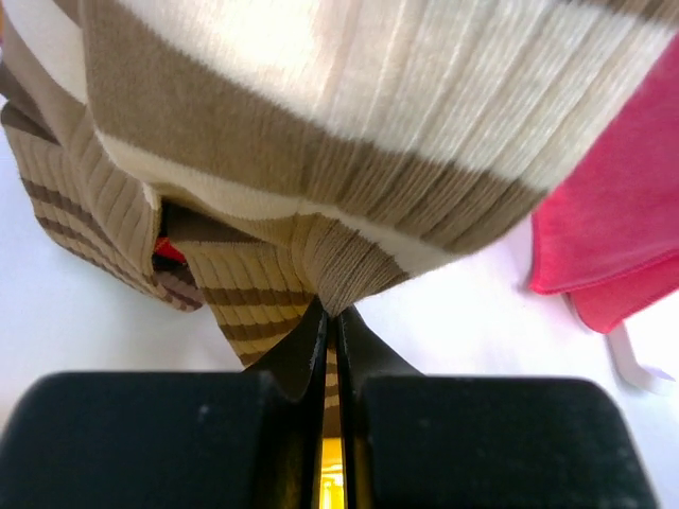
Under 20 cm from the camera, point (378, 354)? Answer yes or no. Yes.
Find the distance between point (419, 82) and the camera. The z-distance from the camera to point (419, 82) is 7.2 cm.
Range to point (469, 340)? Point (469, 340) sits 32.1 cm from the camera.
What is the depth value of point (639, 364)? Point (639, 364) has a depth from the camera of 34.3 cm.
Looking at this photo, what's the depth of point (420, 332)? Point (420, 332) has a depth from the camera of 30.9 cm.
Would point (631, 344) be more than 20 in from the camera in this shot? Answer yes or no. No.
